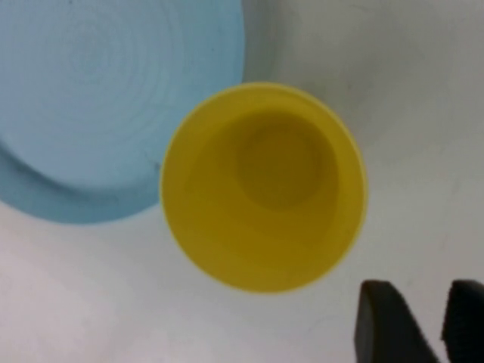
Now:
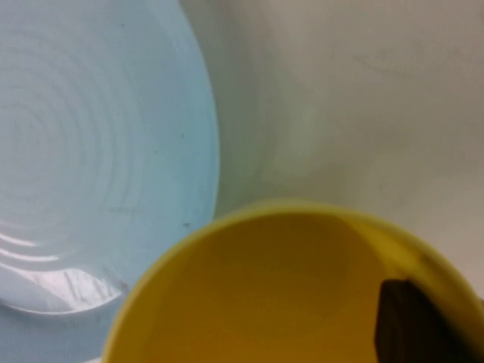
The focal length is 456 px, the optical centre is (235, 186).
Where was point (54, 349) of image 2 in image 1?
[100, 215]
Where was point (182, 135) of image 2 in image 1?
[213, 49]
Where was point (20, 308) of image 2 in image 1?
[70, 186]
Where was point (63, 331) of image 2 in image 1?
[106, 202]
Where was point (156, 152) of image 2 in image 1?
[192, 61]
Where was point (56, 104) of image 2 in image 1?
[116, 22]
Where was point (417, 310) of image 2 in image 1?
on the gripper
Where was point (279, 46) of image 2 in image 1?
out of view
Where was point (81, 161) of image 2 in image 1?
[132, 67]
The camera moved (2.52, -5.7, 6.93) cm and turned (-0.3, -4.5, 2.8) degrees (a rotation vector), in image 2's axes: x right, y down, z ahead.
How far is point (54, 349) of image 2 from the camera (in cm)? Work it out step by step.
Match in image 1: (100, 215)
Lens distortion: small
With the camera's turn undone = (100, 215) rotated by (0.3, 4.5, -2.8) degrees = (140, 218)
Shift in y = 218 − 349 = -131 px
Pixels from centre = 218 − 186 = 32 px
Depth = (focal length × move down − pixels from centre × move ahead) / shift = (456 × (-5.7) − 32 × 6.93) / (-131) = (-2599.2 − 221.76) / (-131) = -2820.96 / (-131) = 21.5 cm
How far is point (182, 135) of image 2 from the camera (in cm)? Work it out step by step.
Match in image 1: (213, 49)
Lens distortion: small
With the camera's turn undone = (213, 49) rotated by (0.3, 4.5, -2.8) degrees = (242, 47)
Shift in y = 47 − 135 = -88 px
Pixels from centre = 47 − 186 = -139 px
Depth = (focal length × move down − pixels from centre × move ahead) / shift = (456 × (-5.7) − (-139) × 6.93) / (-88) = (-2599.2 − (-963.27)) / (-88) = -1635.93 / (-88) = 18.6 cm
